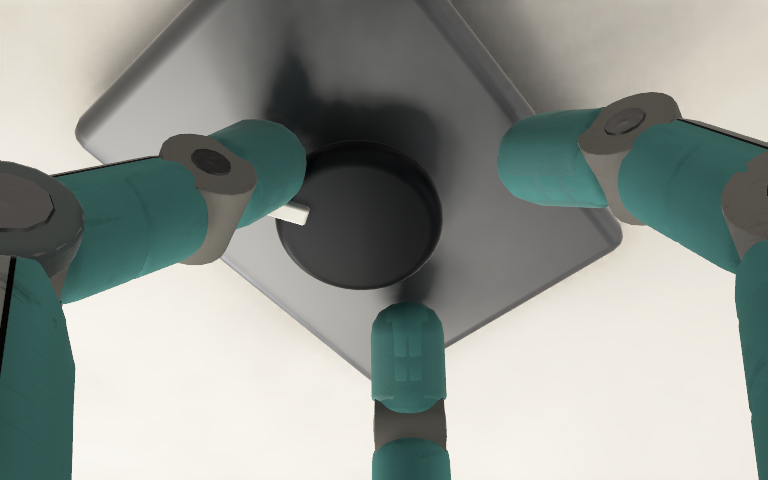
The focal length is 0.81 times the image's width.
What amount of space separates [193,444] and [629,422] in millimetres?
182

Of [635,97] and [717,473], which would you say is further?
[717,473]

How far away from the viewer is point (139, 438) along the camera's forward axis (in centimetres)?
26.5

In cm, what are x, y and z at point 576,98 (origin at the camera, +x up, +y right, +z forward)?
(4.0, 5.4, 17.6)

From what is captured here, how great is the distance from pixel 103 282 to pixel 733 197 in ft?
0.330

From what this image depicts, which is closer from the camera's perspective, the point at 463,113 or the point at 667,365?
the point at 463,113

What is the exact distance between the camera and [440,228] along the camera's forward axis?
16.2cm

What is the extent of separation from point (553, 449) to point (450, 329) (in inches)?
3.94

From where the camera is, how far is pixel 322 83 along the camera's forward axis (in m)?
0.156

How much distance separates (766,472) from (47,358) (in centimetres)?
8.5

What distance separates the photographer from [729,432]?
0.257 m

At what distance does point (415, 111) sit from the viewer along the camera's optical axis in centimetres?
16.0

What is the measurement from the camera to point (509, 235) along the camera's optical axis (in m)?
0.181

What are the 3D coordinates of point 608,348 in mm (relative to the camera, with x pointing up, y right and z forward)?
(-40, 83, 231)

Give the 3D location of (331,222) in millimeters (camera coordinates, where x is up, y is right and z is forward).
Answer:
(4, -13, 159)

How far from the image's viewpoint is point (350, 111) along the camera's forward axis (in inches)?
6.31

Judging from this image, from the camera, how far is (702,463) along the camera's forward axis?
0.269m

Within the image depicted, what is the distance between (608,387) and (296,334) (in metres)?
0.122

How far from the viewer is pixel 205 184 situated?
11.9 cm

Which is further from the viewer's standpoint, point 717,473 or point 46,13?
point 717,473

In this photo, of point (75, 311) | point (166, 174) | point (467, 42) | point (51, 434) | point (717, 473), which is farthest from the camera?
point (717, 473)

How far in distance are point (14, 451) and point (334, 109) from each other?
0.368 ft

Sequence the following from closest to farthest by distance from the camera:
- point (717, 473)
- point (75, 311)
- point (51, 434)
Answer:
1. point (51, 434)
2. point (75, 311)
3. point (717, 473)
